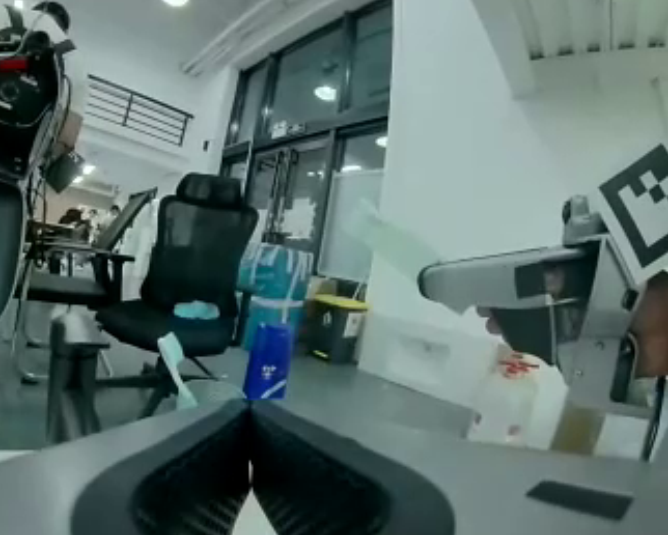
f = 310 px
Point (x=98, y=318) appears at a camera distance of 0.9 m.
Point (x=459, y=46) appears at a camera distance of 2.6 m.
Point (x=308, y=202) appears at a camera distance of 3.9 m.
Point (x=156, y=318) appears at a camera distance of 1.0 m.
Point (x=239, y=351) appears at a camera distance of 2.3 m.
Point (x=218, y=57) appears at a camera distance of 4.8 m.
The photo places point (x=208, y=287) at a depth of 1.3 m.
